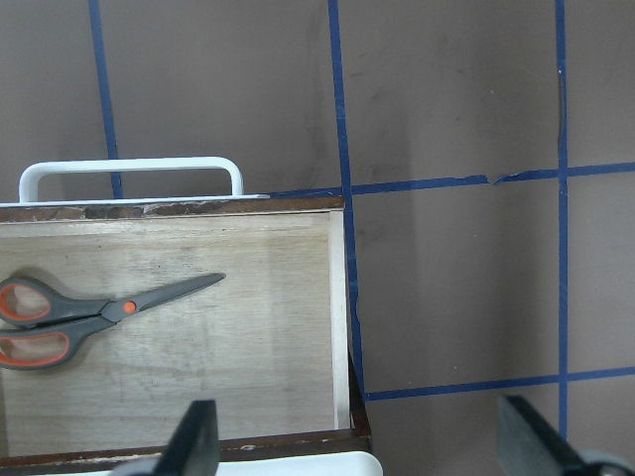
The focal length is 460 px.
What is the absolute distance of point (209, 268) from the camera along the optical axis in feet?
1.245

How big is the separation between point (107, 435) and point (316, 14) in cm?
44.6

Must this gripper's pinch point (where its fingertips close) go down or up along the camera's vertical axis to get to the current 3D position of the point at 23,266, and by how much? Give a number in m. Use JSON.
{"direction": "up", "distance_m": 0.035}

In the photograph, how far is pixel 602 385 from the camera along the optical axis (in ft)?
1.771

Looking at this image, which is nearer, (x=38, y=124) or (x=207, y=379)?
(x=207, y=379)

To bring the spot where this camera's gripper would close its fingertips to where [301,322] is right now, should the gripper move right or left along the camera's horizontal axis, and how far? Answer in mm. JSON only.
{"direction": "left", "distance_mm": 29}

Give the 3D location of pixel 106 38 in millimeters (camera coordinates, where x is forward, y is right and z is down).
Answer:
(471, -223, -203)

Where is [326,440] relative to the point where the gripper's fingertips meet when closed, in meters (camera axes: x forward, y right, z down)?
(0.154, -0.008, 0.081)

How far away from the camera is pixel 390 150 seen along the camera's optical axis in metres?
0.496

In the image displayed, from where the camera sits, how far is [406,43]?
48.2cm

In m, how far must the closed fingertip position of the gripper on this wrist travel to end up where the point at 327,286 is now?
0.230

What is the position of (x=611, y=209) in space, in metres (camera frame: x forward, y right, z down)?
(0.512, 0.323, -0.028)

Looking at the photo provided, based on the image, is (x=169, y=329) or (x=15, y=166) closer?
(x=169, y=329)

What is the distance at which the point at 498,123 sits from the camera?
1.626 ft

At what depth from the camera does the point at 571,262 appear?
519 mm

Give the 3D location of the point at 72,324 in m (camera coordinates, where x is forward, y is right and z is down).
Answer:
(0.369, -0.202, 0.072)

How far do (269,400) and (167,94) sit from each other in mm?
324

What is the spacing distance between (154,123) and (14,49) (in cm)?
16.0

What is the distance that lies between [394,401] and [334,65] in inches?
15.03

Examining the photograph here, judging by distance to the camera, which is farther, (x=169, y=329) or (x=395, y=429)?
(x=395, y=429)

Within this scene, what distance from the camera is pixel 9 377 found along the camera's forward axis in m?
0.378

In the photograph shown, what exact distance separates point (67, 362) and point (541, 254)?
1.592ft

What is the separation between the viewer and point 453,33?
1.580 ft

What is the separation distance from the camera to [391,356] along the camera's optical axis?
1.727 feet

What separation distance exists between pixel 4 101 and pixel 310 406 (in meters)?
0.440
